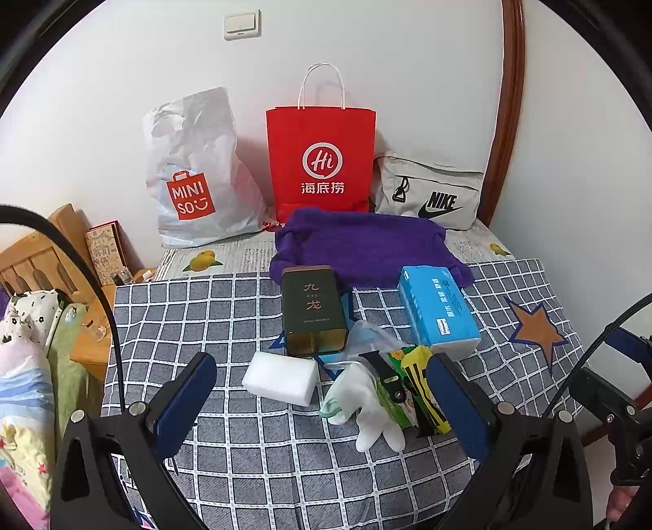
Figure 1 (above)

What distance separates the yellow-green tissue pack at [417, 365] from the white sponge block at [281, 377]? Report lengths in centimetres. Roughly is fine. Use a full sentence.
As the crow flies, the yellow-green tissue pack at [417, 365] to the white sponge block at [281, 377] is 16 cm.
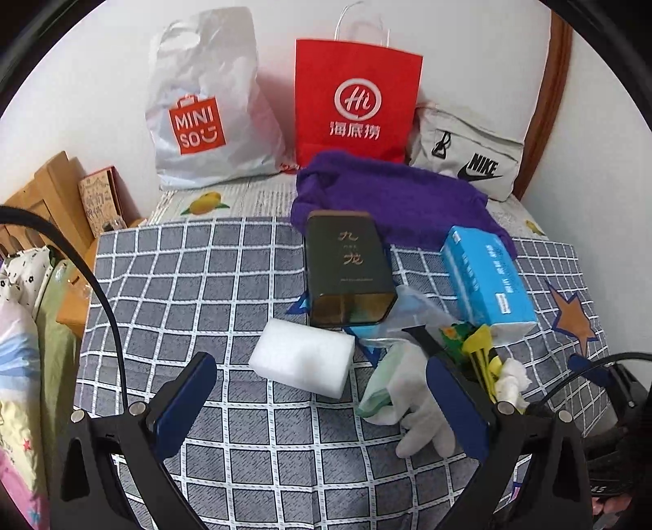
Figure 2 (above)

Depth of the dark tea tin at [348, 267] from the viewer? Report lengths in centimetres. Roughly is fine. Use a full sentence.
The camera sees the dark tea tin at [348, 267] at a depth of 24 cm.
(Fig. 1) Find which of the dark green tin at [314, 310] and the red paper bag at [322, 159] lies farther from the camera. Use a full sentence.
Between the dark green tin at [314, 310] and the red paper bag at [322, 159], the more distant from the lens is the red paper bag.
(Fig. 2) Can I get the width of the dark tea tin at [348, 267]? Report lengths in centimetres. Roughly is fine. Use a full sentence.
The real-world width of the dark tea tin at [348, 267] is close to 9 cm.
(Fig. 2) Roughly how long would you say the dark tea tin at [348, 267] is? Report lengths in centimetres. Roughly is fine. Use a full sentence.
A ruler laid along the dark tea tin at [348, 267] would read about 13 cm.
